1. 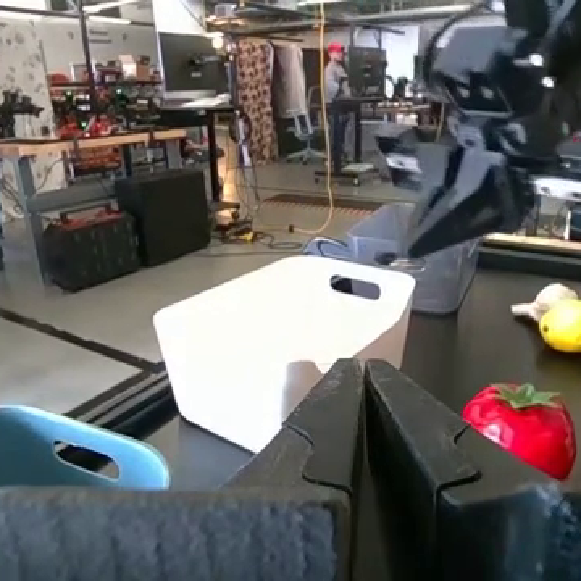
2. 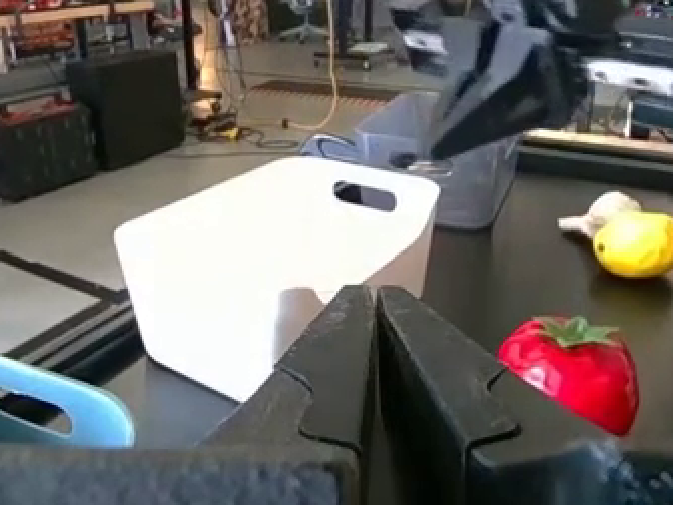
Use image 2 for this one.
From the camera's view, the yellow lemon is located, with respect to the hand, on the right.
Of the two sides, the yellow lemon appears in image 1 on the right.
